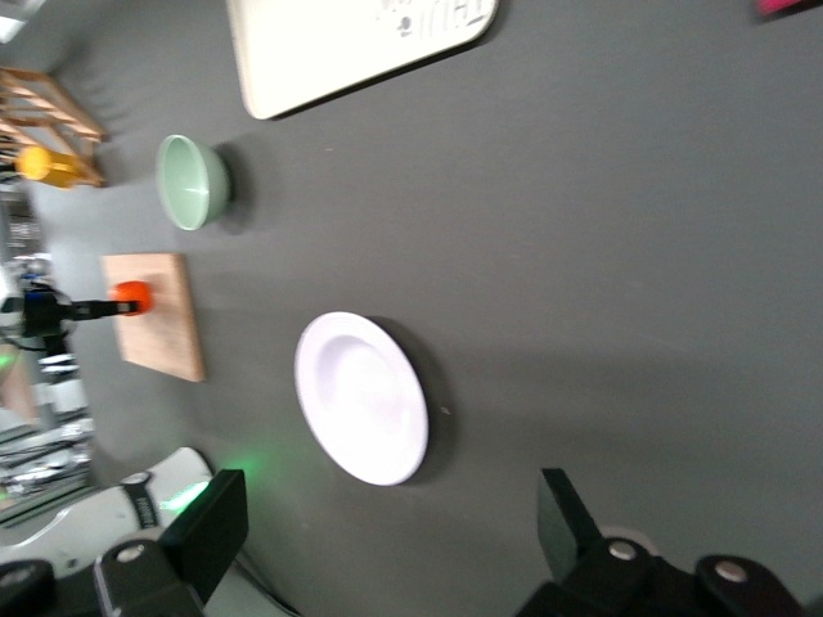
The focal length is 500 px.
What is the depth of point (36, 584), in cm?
9.7
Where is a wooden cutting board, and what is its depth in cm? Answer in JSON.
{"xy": [158, 339], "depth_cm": 99.0}
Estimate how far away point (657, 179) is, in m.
0.379
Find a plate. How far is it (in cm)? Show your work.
Pixel: (358, 386)
Edge pixels: (325, 314), (397, 483)
Size in pixels = √((397 − 325)² + (483 − 314)²) = 184 px
Physical size ≈ 21.9 cm
Distance = focal length × physical size / size in pixels = 500 × 21.9 / 184 = 59.5 cm
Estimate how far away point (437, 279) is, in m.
0.534
